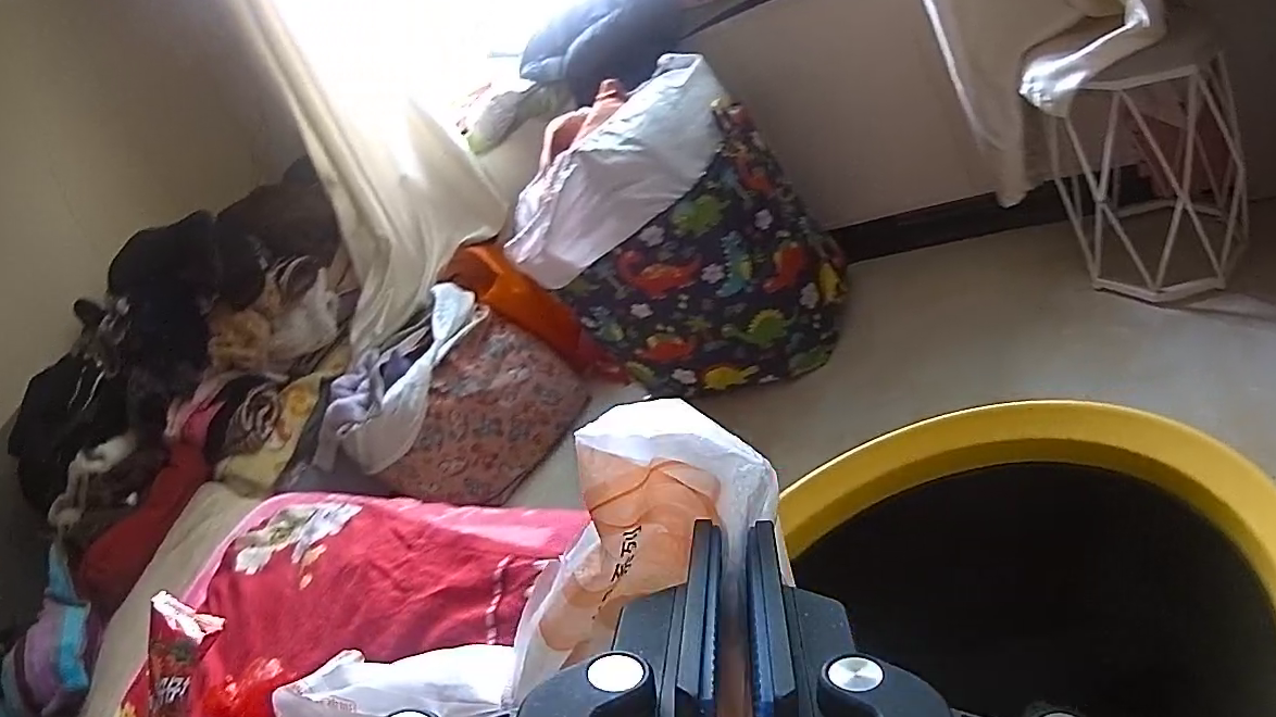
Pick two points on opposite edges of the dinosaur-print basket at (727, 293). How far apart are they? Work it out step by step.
Actual span ~ 49.6 cm
Edges: (642, 385), (799, 199)
Span in the image = sqrt((799 - 642)**2 + (385 - 199)**2) = 243 px
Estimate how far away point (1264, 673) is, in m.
0.165
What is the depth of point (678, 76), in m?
1.143
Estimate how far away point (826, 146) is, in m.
1.366
